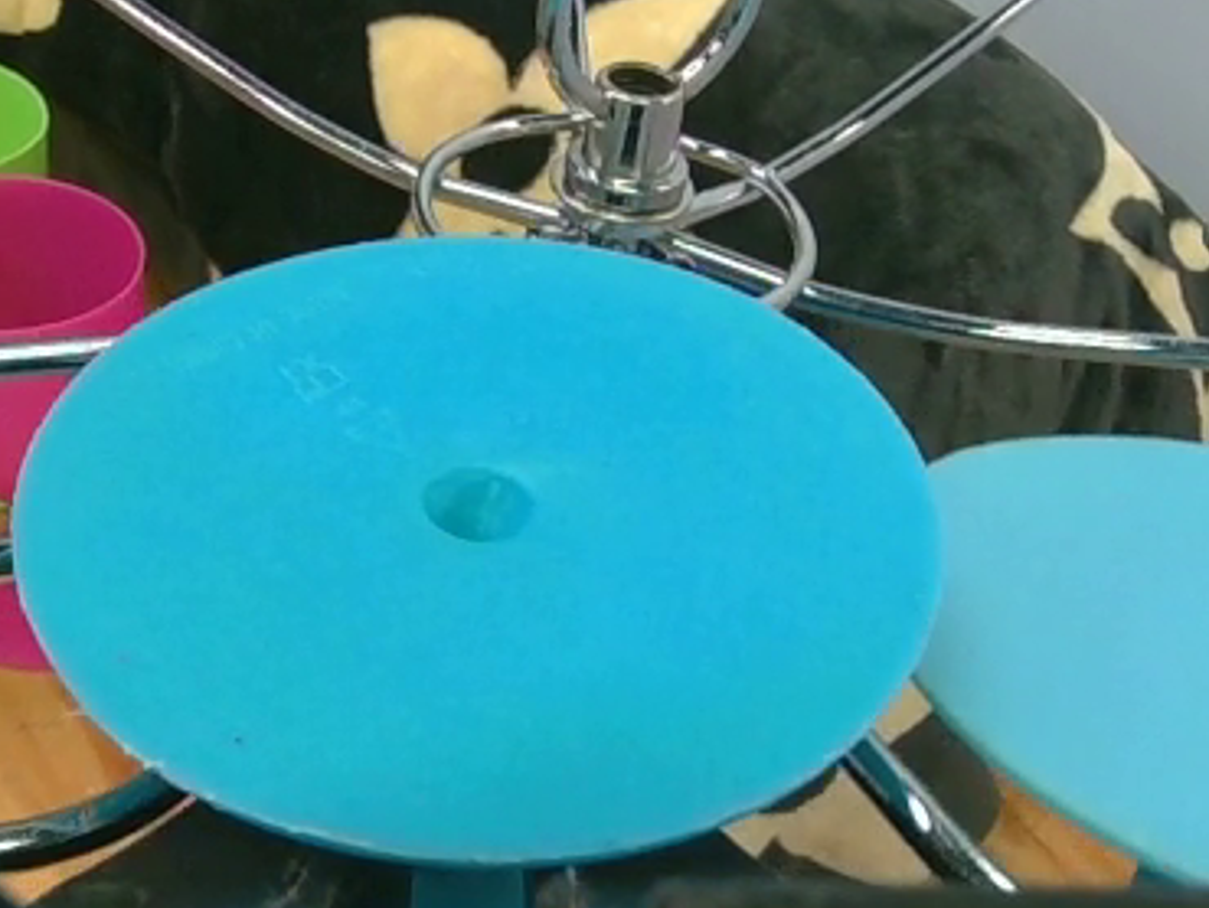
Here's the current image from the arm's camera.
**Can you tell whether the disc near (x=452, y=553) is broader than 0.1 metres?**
No

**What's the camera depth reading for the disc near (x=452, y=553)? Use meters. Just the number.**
0.100

